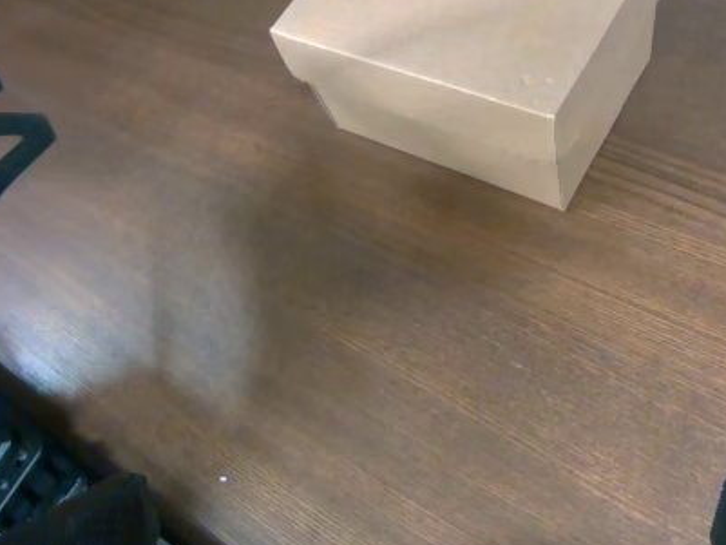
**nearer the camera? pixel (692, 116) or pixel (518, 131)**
pixel (518, 131)

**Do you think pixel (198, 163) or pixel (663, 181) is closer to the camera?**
pixel (663, 181)

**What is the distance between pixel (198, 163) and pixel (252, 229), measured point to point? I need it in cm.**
about 9.0 centimetres

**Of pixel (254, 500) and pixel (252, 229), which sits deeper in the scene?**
pixel (252, 229)

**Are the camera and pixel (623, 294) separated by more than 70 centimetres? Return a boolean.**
false

